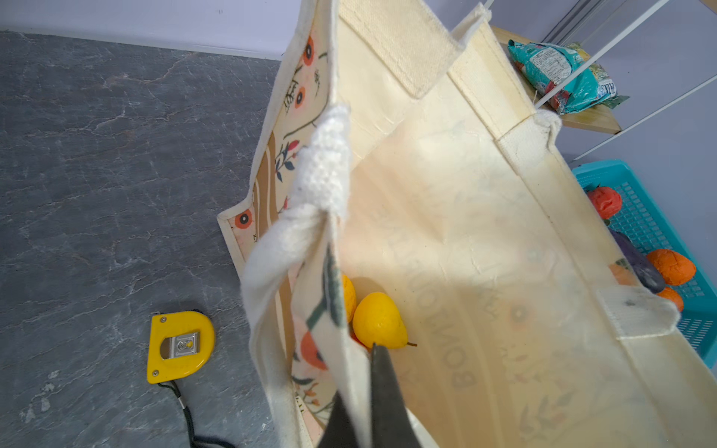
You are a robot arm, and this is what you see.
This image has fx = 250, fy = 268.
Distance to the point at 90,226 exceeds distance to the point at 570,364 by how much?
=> about 8.5 cm
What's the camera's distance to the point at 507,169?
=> about 20.6 cm
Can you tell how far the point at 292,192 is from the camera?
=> about 7.3 cm
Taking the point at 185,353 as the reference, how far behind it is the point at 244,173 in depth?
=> about 11.7 cm
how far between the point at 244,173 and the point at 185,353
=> about 21.8 cm
